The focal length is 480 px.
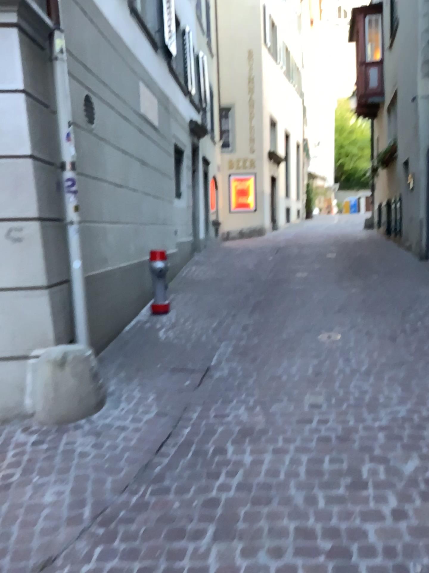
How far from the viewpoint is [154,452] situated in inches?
107

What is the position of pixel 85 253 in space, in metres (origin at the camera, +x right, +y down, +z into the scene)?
(-1.04, -0.22, 3.88)

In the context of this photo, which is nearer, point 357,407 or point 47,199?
point 357,407

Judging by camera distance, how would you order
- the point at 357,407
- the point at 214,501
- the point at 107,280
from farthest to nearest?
the point at 107,280 → the point at 357,407 → the point at 214,501

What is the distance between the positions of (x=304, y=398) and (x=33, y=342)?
190cm

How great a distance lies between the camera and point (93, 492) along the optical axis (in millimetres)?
2391

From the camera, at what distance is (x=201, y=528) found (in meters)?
2.03

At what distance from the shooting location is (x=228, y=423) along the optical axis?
298 cm

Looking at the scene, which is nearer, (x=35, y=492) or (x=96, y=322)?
(x=35, y=492)

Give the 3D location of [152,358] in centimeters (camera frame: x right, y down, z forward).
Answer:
(-54, 68, 420)

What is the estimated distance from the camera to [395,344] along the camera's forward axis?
3998 mm

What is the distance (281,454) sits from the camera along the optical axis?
2.56 m

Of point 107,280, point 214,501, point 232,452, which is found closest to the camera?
point 214,501

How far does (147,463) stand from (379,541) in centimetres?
125

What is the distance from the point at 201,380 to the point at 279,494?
1536 millimetres

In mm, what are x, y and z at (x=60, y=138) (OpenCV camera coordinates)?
(-1096, -1010, 3426)

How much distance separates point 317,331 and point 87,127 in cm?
282

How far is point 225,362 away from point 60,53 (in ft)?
8.71

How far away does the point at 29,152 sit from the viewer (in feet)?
10.8

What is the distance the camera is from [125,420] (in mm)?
3094

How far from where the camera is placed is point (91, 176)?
14.1ft

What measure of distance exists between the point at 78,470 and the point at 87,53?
355 centimetres

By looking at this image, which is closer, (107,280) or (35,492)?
(35,492)
